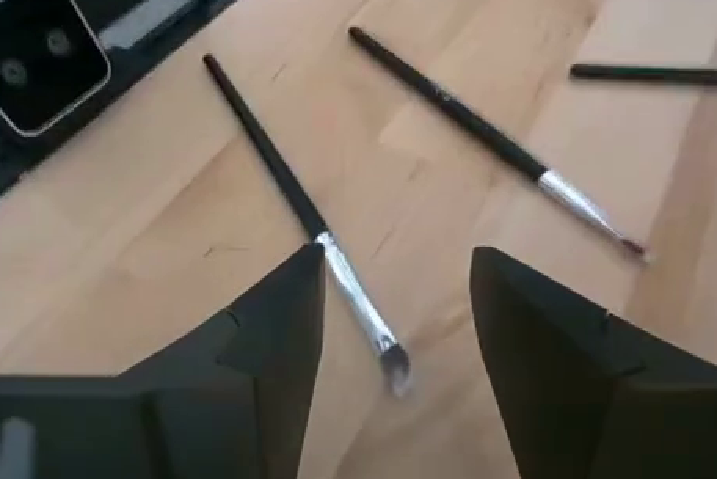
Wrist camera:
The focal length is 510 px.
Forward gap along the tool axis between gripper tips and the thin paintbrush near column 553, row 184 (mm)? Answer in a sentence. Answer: The thin paintbrush near column 553, row 184 lies ahead of the gripper tips, along the gripper axis, by 58 mm.
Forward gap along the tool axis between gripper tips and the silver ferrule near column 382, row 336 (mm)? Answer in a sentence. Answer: The silver ferrule near column 382, row 336 lies ahead of the gripper tips, along the gripper axis, by 22 mm.
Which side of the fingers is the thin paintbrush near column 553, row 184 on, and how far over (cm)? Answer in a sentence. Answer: The TCP must translate sideways to align with the thin paintbrush near column 553, row 184, by 5.1 cm to the right.
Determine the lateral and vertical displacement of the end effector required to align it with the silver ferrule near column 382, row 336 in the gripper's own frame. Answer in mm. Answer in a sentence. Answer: To center the silver ferrule near column 382, row 336 on the tool axis, the gripper moves 4 mm to the left and 24 mm down.
